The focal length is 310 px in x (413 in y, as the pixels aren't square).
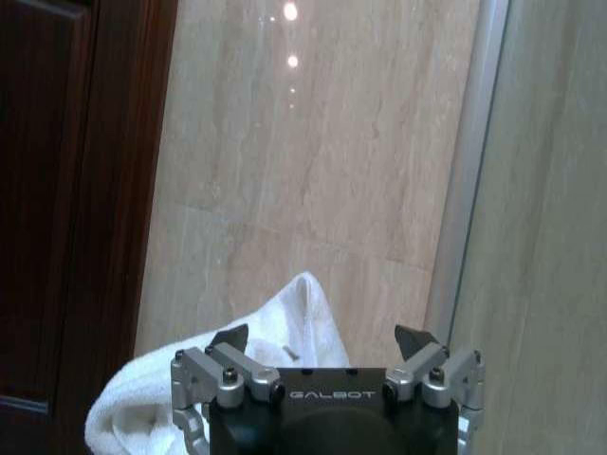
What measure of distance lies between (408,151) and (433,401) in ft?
1.476

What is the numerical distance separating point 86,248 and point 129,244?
0.194 meters

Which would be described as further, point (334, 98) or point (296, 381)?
point (334, 98)

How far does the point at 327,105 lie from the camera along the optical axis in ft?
1.694

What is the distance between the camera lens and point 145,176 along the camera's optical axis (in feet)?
1.604

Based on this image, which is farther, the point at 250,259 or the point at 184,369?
the point at 250,259

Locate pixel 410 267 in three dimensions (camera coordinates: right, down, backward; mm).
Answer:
(184, 46, -538)

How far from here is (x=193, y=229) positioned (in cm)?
51.5

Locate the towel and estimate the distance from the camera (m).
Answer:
(142, 398), 0.293 m

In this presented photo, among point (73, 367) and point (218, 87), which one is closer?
point (218, 87)

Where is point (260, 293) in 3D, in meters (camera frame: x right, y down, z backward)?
(-0.077, 0.077, -0.525)

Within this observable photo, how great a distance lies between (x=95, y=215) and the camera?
0.606 m

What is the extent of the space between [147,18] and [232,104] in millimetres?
159

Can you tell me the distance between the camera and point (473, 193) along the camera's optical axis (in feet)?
1.619

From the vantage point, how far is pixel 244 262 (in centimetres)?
52.2

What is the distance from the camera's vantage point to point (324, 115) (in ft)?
1.695

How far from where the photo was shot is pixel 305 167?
0.520 meters

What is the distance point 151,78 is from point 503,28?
566 mm
